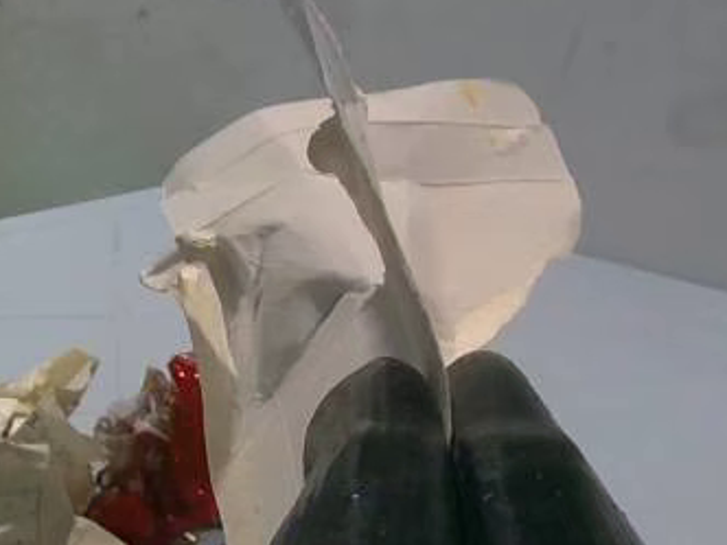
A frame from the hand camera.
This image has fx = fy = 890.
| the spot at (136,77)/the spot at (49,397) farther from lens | the spot at (136,77) |
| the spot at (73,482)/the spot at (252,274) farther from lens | the spot at (73,482) |
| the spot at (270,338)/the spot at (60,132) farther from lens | the spot at (60,132) |
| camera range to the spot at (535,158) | 157 millimetres |
